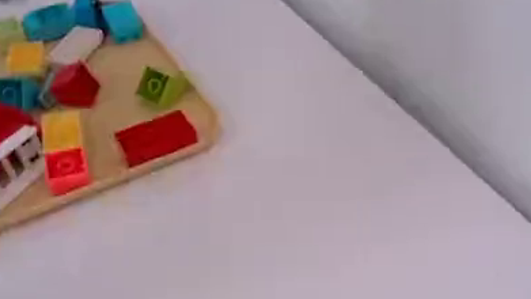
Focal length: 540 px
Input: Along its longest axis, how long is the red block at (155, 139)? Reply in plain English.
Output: 6.3cm end to end.
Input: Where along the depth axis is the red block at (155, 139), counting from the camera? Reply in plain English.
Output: 45.8cm or so.
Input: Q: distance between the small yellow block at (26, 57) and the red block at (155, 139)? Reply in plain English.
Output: 18.0cm
